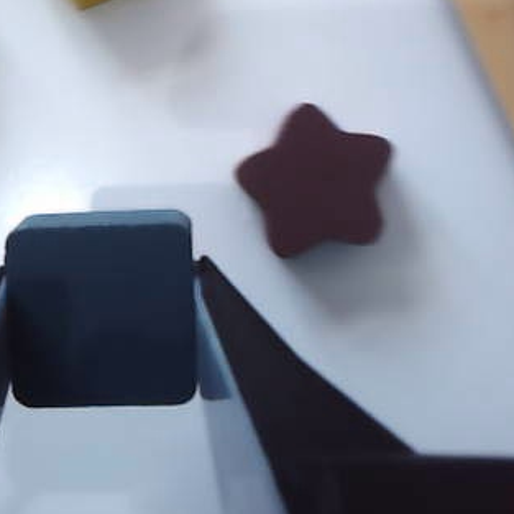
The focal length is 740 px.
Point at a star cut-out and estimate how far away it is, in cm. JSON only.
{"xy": [311, 183], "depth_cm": 16.2}
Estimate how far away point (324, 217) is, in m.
0.162
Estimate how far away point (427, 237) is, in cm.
17.1
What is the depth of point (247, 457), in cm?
7.1
